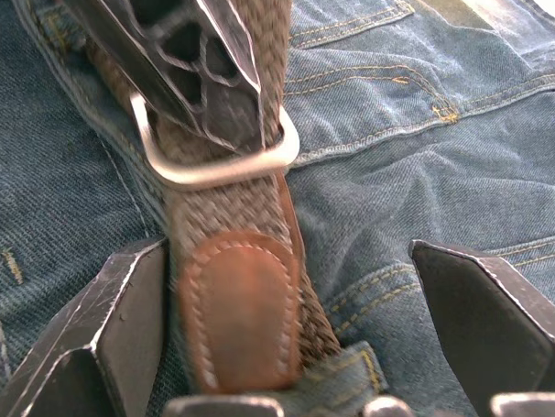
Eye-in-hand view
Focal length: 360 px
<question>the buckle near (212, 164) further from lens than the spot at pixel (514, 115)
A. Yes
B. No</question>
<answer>B</answer>
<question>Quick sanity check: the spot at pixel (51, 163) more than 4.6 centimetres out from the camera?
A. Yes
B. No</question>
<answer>A</answer>
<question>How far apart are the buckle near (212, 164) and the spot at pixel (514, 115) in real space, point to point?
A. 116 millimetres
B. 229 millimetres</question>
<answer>B</answer>
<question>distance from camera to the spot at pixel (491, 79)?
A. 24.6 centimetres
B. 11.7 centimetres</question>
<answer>A</answer>
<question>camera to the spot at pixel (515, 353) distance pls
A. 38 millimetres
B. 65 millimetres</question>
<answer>B</answer>
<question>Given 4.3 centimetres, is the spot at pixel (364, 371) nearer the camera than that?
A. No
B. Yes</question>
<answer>A</answer>
